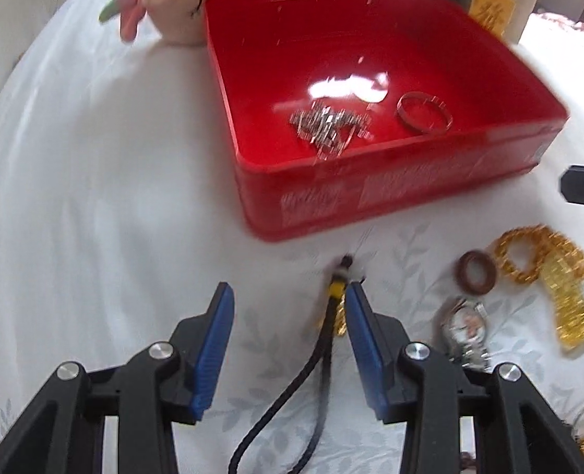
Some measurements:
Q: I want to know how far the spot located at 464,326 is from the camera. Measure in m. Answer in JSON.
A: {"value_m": 0.159}
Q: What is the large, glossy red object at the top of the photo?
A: It is an open red tray or box with small items inside it.
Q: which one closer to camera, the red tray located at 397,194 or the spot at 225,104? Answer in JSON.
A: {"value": "spot at 225,104"}
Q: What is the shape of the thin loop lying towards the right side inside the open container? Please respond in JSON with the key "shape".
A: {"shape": "round ring"}
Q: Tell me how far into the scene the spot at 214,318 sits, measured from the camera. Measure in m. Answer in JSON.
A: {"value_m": 0.097}
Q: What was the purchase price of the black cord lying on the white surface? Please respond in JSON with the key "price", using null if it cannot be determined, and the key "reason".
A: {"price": null, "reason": "The purchase price cannot be determined from the photo."}
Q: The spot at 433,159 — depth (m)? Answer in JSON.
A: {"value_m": 0.159}
